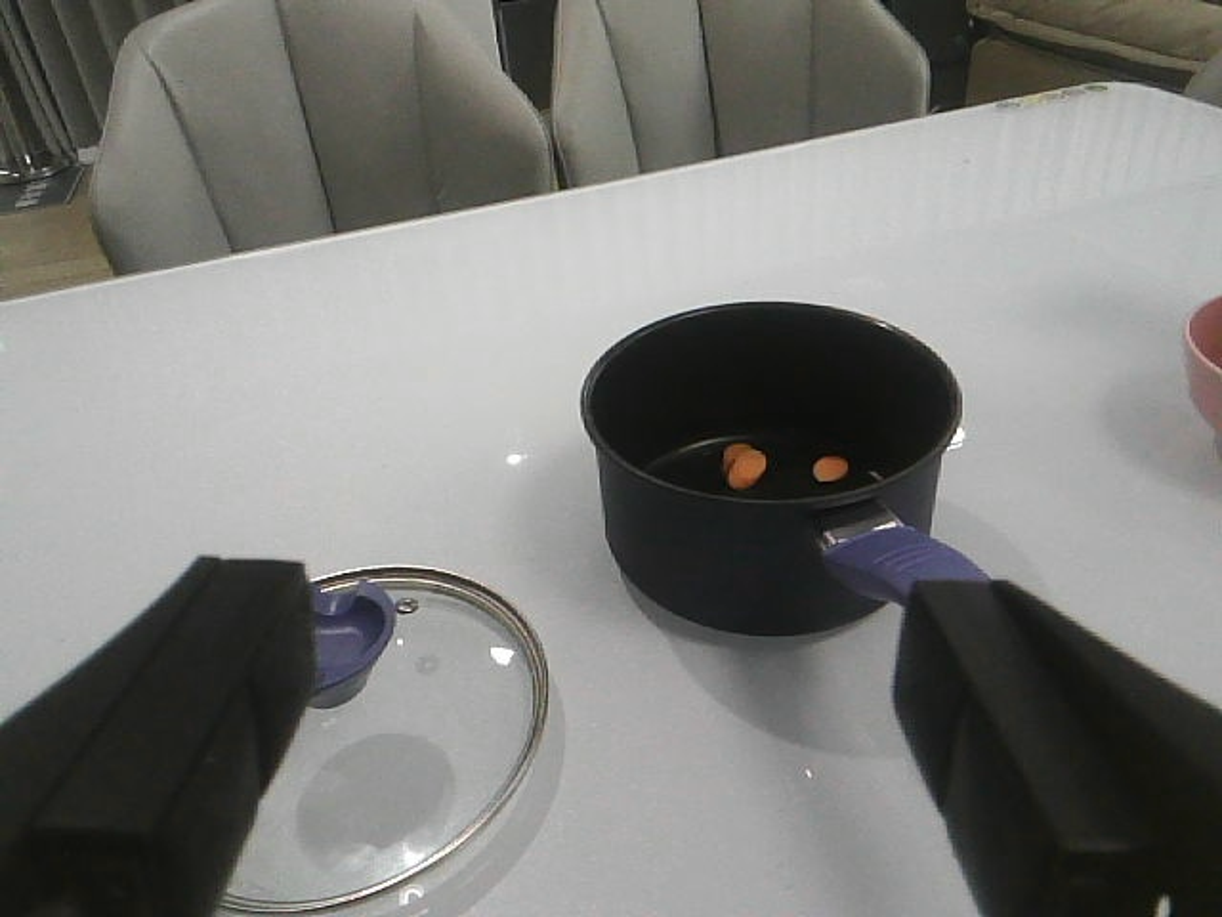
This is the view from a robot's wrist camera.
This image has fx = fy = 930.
<question>Horizontally in the image, is the lid seen at (392, 774) on the left or the right of the pot seen at (795, 553)?</question>
<answer>left</answer>
<question>Is the pot seen at (795, 553) less than 0.08 metres wide? (Y/N)</question>
<answer>N</answer>
<question>Moving the pot seen at (795, 553) toward the lid seen at (392, 774): up or down, as seen in the picture?</question>
<answer>down</answer>
